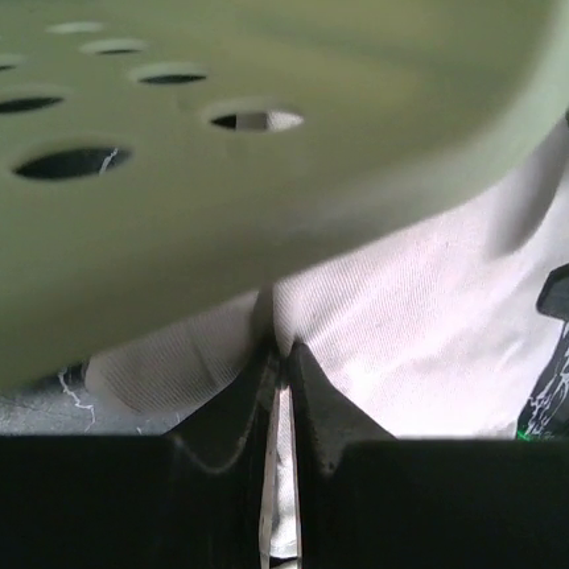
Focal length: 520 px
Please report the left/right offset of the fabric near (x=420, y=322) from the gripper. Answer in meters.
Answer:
Right: 0.044 m.
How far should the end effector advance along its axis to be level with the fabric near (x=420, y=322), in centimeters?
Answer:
Roughly 1.7 cm.
